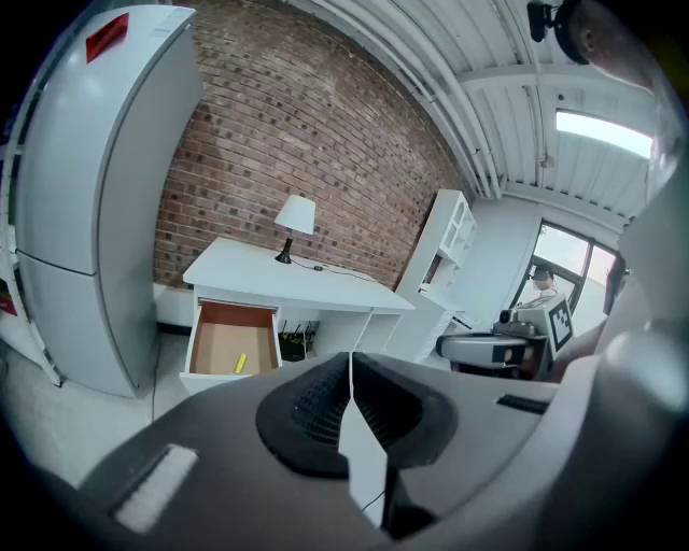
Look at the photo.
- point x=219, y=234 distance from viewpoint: 0.83 m
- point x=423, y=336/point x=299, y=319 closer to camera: Point x=299, y=319
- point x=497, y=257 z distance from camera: 1.83 m
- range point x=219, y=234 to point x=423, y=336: 1.89 m
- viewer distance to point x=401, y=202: 1.47 m
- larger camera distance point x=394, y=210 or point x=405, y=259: Point x=405, y=259
